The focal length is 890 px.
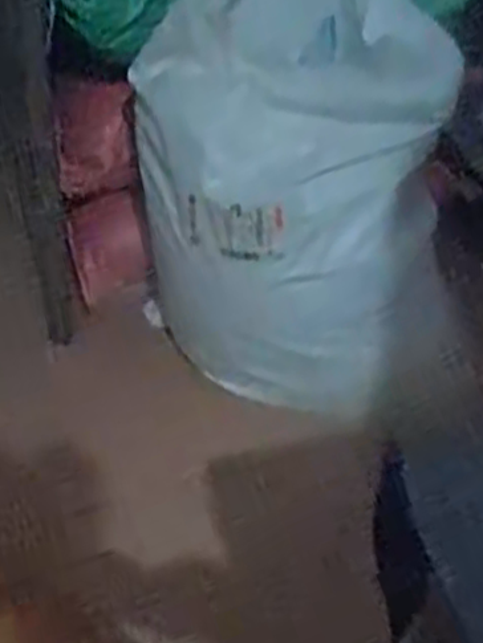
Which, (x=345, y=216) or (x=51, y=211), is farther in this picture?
(x=51, y=211)

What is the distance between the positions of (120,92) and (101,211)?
19.1 cm

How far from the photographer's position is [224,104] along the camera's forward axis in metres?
0.97

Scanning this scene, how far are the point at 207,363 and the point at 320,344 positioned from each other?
0.15 m

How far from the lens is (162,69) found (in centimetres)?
104.7

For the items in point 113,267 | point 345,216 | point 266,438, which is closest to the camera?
point 345,216

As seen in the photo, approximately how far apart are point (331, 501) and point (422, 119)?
43.8cm

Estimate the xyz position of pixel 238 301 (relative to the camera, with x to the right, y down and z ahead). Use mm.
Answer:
(-4, -23, 1035)

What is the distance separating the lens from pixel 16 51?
100.3 cm

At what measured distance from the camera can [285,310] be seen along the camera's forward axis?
1038mm

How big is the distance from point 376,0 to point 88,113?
1.218ft

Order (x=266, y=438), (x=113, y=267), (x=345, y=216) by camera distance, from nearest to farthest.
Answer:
(x=345, y=216), (x=266, y=438), (x=113, y=267)

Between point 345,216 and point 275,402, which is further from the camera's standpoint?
point 275,402

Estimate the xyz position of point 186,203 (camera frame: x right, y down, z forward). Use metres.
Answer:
(-0.064, -0.136, 1.019)

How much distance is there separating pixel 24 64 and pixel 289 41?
0.33 m

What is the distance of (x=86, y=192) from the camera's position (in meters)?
1.23

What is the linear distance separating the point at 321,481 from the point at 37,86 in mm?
558

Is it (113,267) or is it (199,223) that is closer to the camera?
(199,223)

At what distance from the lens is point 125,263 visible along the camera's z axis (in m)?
1.25

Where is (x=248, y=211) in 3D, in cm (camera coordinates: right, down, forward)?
(0.8, -12.2, 98.0)

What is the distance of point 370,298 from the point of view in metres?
1.06

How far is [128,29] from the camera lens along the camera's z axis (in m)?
1.06

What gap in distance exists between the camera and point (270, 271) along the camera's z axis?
100.0 cm
